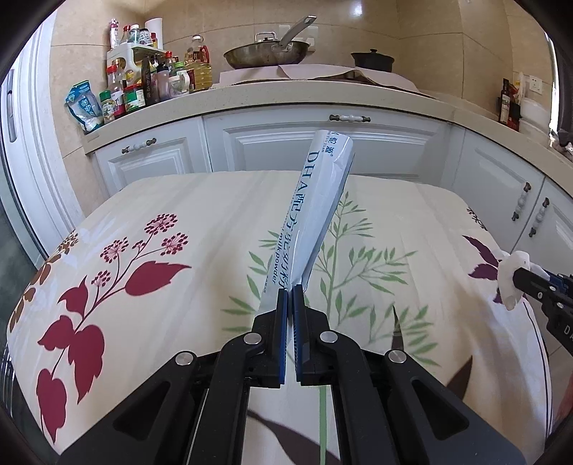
<question>The spot at pixel [355, 234] vs the spot at pixel [462, 344]: how much deeper into the scene is the first? Answer in a sentence.</question>
<answer>The spot at pixel [355, 234] sits 121 mm further back.</answer>
<question>Which is nearest the camera out of the spot at pixel [321, 163] and the spot at pixel [198, 89]? Tell me briefly.</question>
<answer>The spot at pixel [321, 163], I think.</answer>
<question>From the viewpoint of this shot, is the spot at pixel [287, 61] under 310 mm away?</question>
<answer>no</answer>
